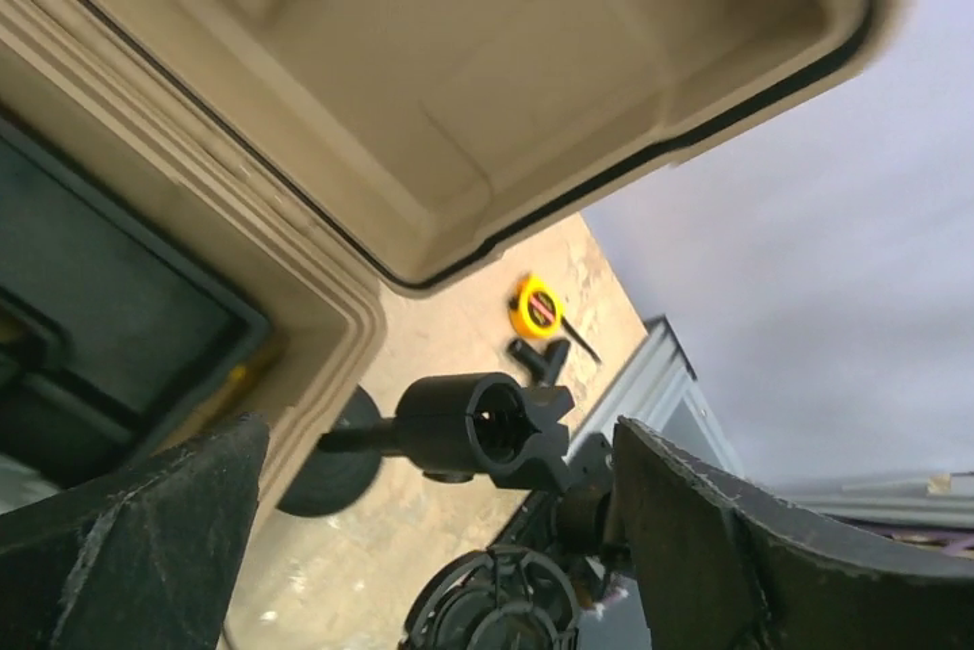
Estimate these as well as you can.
[request] how far is the hand from the tan case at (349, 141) at the finger tips
(Unit: inches) Reply in plain English.
[reply] The fingertips are 7.4 inches from the tan case.
